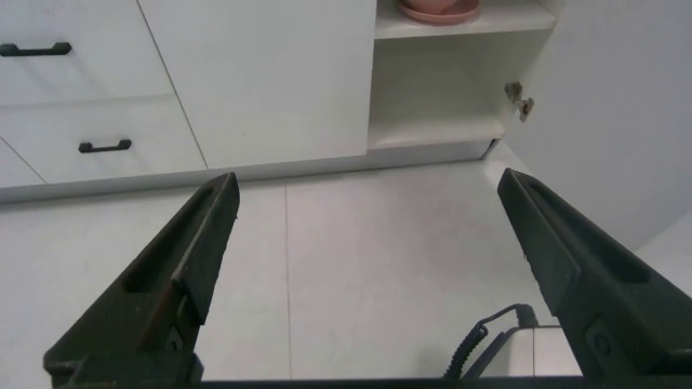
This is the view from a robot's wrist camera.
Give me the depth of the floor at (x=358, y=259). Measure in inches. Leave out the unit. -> 32.5
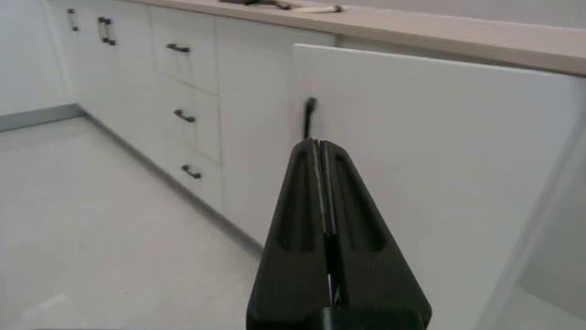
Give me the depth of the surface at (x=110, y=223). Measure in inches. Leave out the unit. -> 52.1
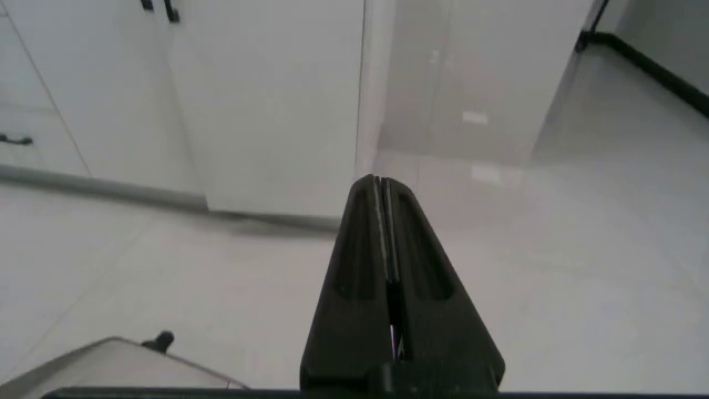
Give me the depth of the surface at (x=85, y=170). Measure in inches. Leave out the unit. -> 41.4
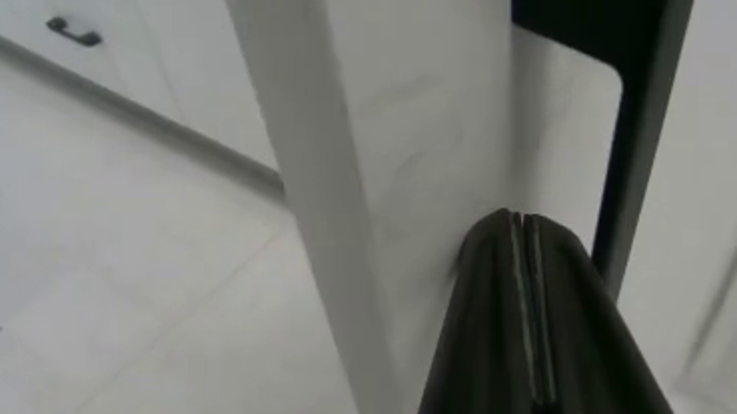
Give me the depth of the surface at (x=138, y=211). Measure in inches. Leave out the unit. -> 45.1
